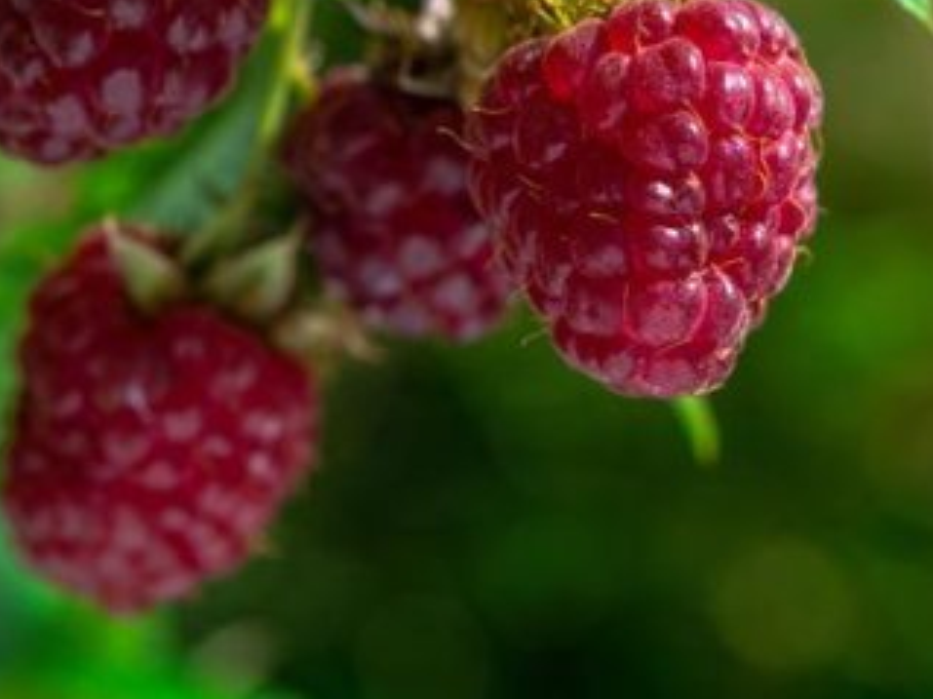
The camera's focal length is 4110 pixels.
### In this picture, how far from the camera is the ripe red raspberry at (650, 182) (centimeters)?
The ripe red raspberry at (650, 182) has a depth from the camera of 22.7 cm.

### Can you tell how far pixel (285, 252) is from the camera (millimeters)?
Pixel (285, 252) is at a depth of 257 mm.

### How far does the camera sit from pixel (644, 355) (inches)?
The z-distance from the camera to pixel (644, 355) is 8.8 in.

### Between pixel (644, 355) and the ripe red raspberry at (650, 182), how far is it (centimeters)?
As the crow flies, the ripe red raspberry at (650, 182) to pixel (644, 355) is 1.0 cm.

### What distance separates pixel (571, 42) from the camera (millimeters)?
Pixel (571, 42) sits 231 mm from the camera.

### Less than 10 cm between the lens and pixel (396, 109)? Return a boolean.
false

